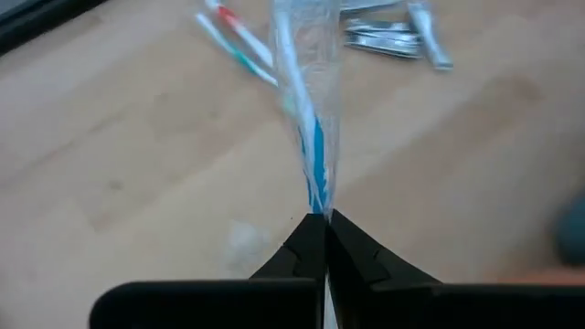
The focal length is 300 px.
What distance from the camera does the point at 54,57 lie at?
0.922ft

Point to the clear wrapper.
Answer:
[320, 199]

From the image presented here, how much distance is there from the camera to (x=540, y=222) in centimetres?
30.3

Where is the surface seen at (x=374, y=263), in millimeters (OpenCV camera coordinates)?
(18, 22, 66)

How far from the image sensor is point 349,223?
0.09 metres

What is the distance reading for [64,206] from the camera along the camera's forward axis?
0.833ft

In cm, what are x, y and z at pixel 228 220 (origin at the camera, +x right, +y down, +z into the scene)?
(-5.9, 4.8, 26.7)

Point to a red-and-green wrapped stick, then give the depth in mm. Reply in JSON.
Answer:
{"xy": [241, 58], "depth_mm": 302}

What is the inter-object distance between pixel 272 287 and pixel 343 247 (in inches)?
1.79

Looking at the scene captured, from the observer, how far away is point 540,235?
0.986 ft

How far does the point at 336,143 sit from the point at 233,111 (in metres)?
0.11

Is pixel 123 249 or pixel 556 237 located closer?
pixel 123 249

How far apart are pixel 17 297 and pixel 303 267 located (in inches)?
11.54

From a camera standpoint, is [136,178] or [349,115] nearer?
[136,178]

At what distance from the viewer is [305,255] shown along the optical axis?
0.07 meters

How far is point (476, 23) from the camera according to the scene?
34.6 cm

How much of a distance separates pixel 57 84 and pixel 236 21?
183 mm

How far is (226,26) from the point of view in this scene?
30.9 cm
